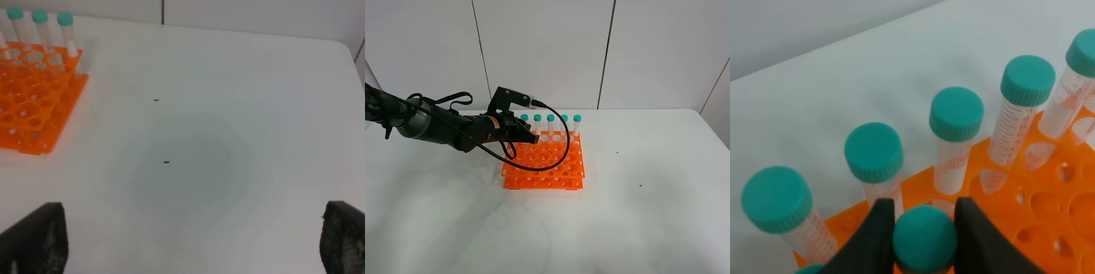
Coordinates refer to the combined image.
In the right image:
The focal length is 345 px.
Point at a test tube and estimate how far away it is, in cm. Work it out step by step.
Pixel: (924, 239)
Edges: (893, 239), (956, 239)
Span in pixels = 956 - 893 = 63 px
Actual span ≈ 1.9 cm
Depth = focal length * actual span / span in pixels = 345 * 1.9 / 63 = 10.4 cm
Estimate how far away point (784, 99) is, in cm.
29.3
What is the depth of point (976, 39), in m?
0.34
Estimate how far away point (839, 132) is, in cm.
27.2
